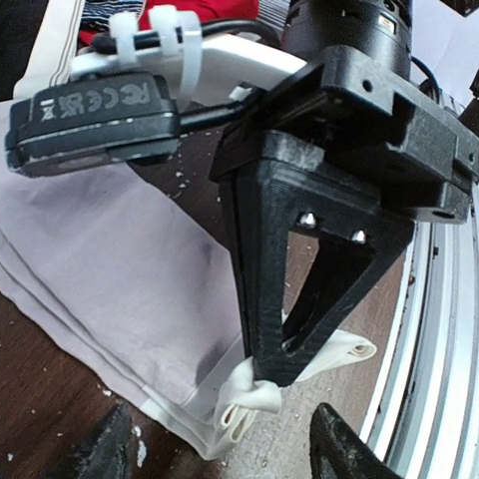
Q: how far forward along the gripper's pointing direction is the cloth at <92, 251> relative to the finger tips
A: 0.083 metres
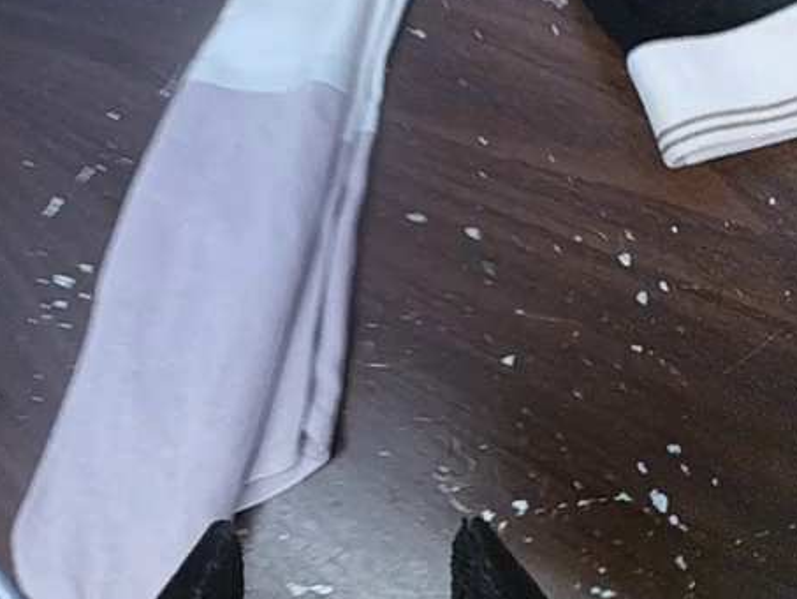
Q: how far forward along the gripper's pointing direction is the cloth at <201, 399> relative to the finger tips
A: 0.091 metres
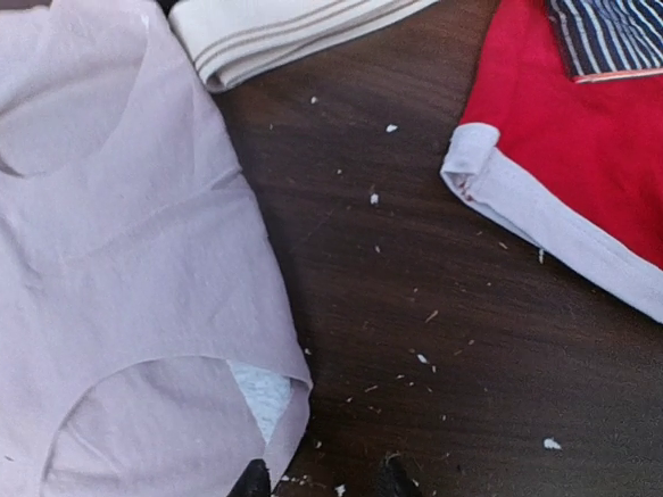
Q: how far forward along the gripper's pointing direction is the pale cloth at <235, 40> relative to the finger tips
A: 0.061 metres
